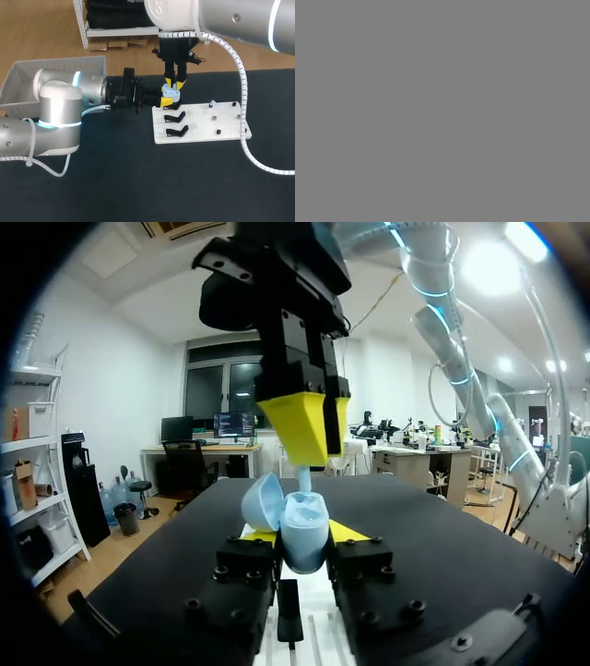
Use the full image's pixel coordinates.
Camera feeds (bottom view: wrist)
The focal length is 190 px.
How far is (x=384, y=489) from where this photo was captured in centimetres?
54.8

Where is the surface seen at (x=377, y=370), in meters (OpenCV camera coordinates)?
(1.091, -1.146, 2.565)

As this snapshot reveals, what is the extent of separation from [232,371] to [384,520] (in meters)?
3.023

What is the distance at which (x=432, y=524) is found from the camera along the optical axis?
0.301 meters

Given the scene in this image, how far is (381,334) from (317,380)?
128.90 inches

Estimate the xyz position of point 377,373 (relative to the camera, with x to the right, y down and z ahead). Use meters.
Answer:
(1.088, -1.101, 2.568)

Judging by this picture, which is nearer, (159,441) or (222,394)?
(159,441)

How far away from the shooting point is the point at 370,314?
204.6cm

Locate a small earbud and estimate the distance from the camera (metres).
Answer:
(305, 474), 0.107 metres

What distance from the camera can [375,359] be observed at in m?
2.552

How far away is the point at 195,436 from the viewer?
2.502m

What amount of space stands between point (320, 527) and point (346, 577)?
0.092 ft

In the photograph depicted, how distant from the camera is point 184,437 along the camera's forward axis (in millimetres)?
2246

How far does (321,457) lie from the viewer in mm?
91

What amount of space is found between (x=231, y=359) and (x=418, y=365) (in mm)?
3083

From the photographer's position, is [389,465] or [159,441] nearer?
[389,465]

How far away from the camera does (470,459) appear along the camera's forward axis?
1.496 m

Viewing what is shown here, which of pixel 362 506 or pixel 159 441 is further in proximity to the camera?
pixel 159 441
